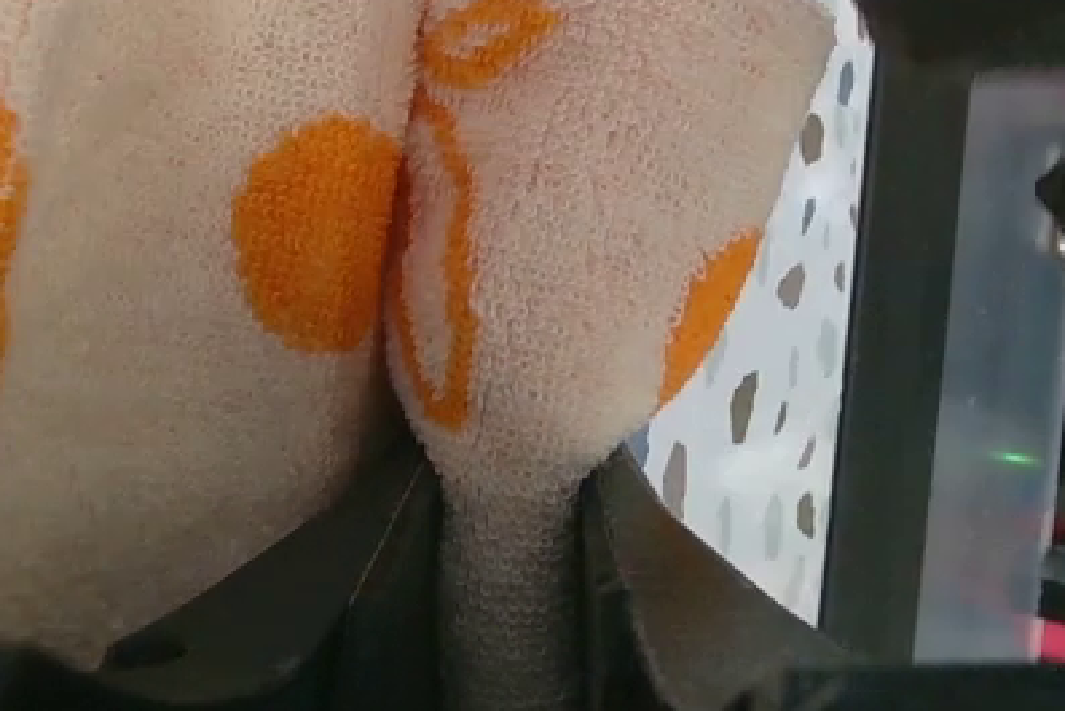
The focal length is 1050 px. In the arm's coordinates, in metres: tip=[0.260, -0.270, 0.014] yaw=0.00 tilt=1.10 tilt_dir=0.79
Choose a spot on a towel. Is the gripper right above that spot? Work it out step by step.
Towel: at (119, 178)
Going straight down, the gripper lands at: (441, 424)
Offset right in the image ~ -0.058 m
Offset up in the image ~ 0.040 m
Image right, in the arm's axes = (cos(yaw), sin(yaw)) = (cos(0.00), sin(0.00)) = (1.000, 0.000)
Image up, in the arm's axes = (-sin(yaw), cos(yaw)) = (0.000, 1.000)
Move = offset right * image right + offset up * image up = -0.058 * (1.000, 0.000) + 0.040 * (0.000, 1.000) = (-0.058, 0.040) m
New position = tip + move = (0.260, -0.270) + (-0.058, 0.040) = (0.202, -0.230) m
Distance to move = sqrt((-0.058)**2 + 0.040**2) = 0.070 m
Lined up (within 0.02 m)? 0.070 >= 0.02, so no
